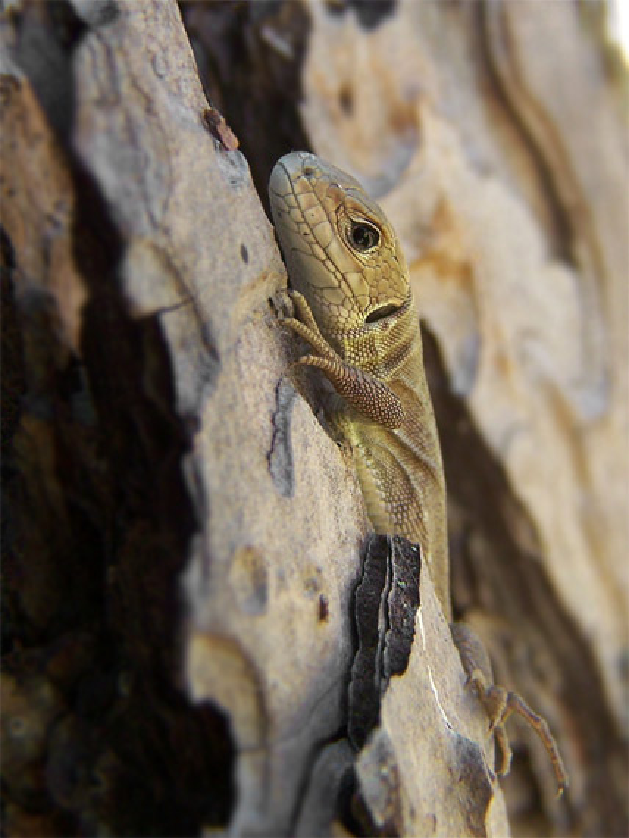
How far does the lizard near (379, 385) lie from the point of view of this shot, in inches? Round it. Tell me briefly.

That's 4 inches.

